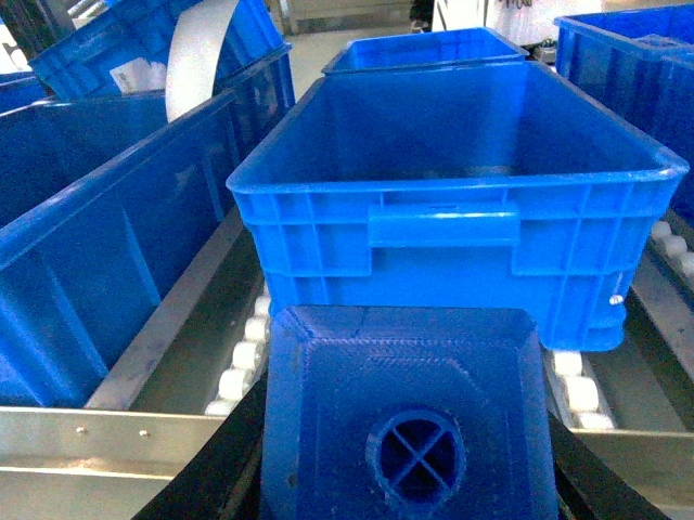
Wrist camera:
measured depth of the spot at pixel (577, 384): 353 mm
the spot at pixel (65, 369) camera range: 356 mm
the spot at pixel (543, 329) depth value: 369 mm
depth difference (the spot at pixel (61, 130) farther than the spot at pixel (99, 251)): 359 mm
